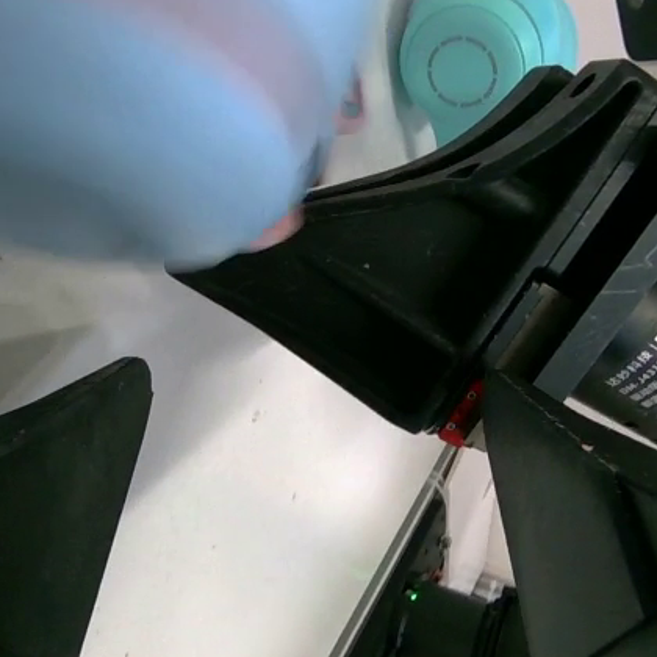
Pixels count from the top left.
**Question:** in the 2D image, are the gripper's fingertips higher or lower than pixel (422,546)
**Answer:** Higher.

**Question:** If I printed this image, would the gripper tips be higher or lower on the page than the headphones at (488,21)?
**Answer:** Lower.

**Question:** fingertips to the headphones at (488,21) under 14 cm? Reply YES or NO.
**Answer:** NO.

